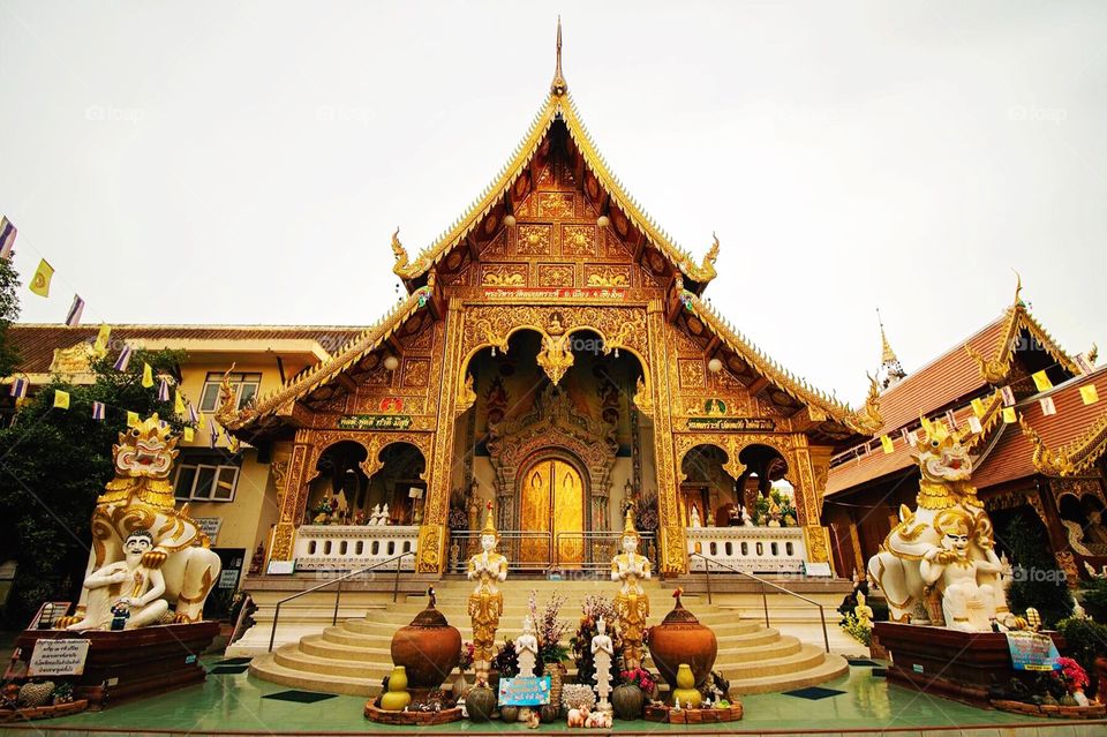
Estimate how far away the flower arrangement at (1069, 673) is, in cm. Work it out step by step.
Opposite edges: (1057, 658), (1087, 689)
Actual size ≈ 35.0 cm
Apparent size = √((1087 − 1057)² + (689 − 658)²) = 43 px
Focal length ≈ 550 px
Depth = focal length × actual size / apparent size = 550 × 35.0 / 43 = 447.7 cm
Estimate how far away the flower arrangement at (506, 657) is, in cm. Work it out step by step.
Opposite edges: (506, 638), (506, 677)
Actual size ≈ 31.2 cm
Apparent size = 677 − 638 = 39 px
Depth = focal length × actual size / apparent size = 550 × 31.2 / 39 = 440.0 cm
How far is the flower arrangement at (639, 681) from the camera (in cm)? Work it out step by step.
Opposite edges: (621, 672), (656, 690)
Actual size ≈ 32.0 cm
Apparent size = √((656 − 621)² + (690 − 672)²) = 39 px
Depth = focal length × actual size / apparent size = 550 × 32.0 / 39 = 451.3 cm
